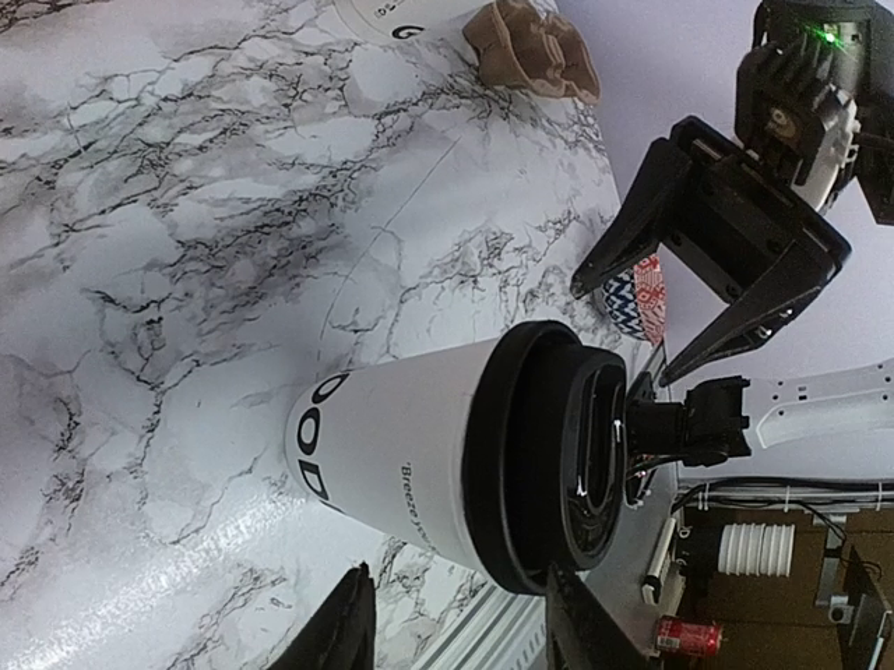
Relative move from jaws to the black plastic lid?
right 2.1 centimeters; up 1.3 centimeters; forward 2.9 centimeters
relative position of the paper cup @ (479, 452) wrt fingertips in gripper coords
right 0.5 centimeters; up 1.5 centimeters; forward 3.1 centimeters
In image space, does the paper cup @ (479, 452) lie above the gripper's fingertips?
yes
